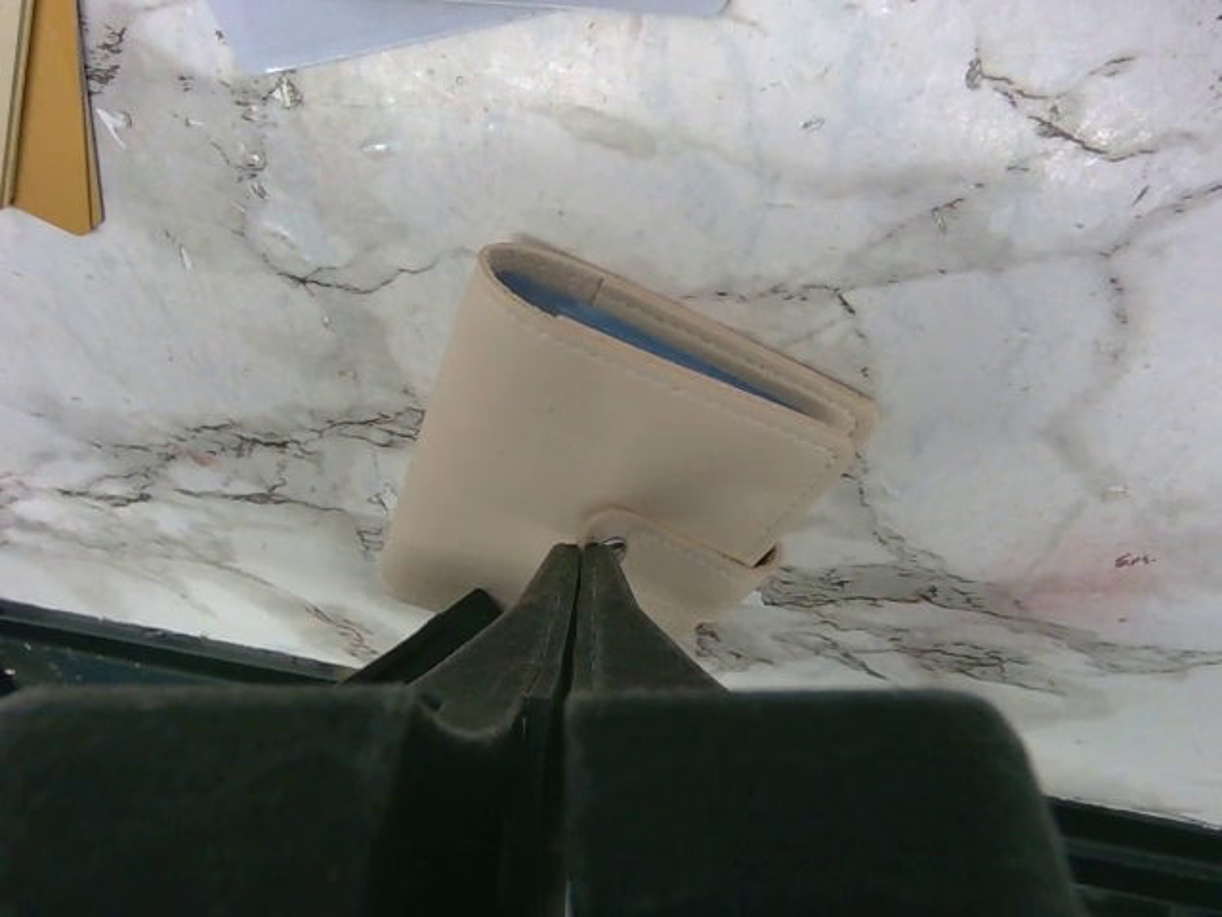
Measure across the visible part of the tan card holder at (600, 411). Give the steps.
Physical size ≈ 7.5 cm
Opposite edges: (429, 409), (788, 529)
Size in pixels = √((788 − 429)² + (529 − 409)²) = 379 px
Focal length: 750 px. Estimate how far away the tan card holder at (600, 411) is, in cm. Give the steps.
Depth = focal length × physical size / size in pixels = 750 × 7.5 / 379 = 14.8 cm
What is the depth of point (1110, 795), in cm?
22.4
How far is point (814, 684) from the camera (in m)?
0.210
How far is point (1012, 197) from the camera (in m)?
0.114
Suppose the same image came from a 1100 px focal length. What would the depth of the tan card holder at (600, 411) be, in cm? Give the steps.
Depth = focal length × physical size / size in pixels = 1100 × 7.5 / 379 = 21.8 cm
